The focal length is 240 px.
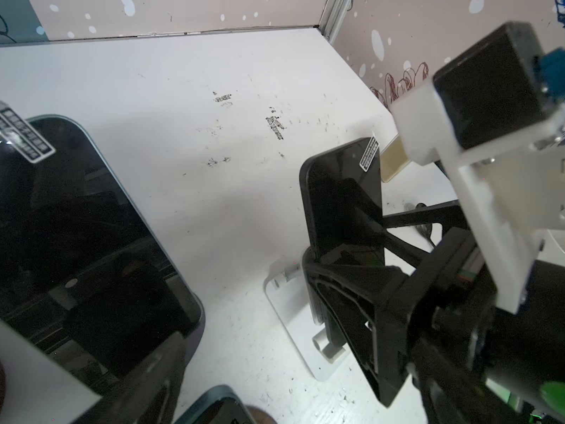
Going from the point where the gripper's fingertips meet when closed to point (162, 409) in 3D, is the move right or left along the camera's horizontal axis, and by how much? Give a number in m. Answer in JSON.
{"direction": "left", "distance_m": 0.047}

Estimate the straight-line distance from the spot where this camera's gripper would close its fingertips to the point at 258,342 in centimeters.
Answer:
17.5

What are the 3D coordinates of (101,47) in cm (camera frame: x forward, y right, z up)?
(35.5, -26.0, 22.2)

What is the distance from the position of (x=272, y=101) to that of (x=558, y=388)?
427mm

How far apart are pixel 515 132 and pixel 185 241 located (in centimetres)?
27.6

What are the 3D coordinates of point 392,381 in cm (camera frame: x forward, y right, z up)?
(10.5, 4.9, -7.1)

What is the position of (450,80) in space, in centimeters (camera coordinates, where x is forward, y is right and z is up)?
(8.0, 5.9, 4.4)

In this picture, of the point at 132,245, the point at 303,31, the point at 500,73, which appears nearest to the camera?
the point at 500,73

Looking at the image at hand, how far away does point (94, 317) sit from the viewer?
142 millimetres

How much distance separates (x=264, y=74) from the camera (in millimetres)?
439

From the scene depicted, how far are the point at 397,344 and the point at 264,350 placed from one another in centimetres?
18.6

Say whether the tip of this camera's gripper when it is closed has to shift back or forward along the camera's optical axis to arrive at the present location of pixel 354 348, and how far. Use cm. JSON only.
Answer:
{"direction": "forward", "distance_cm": 3.9}

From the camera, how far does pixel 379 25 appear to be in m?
0.529

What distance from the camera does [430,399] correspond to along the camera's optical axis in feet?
0.266

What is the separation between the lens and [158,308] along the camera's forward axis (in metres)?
0.163

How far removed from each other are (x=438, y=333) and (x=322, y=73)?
52.2 cm

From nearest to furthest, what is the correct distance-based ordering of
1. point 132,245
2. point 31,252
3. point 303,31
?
point 31,252
point 132,245
point 303,31

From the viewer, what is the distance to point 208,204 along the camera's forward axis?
0.299 metres

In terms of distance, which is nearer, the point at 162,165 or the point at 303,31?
the point at 162,165

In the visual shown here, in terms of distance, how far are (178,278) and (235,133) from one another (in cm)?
24.5

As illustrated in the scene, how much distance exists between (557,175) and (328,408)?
26.2 cm

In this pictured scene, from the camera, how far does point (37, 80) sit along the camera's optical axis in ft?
1.001

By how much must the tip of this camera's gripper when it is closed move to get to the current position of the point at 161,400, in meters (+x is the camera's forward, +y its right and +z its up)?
(-0.011, -0.047, -0.012)

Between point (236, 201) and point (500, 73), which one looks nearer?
point (500, 73)

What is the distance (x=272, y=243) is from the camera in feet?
0.987

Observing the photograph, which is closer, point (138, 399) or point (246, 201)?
point (138, 399)

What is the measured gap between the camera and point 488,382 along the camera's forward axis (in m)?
0.268
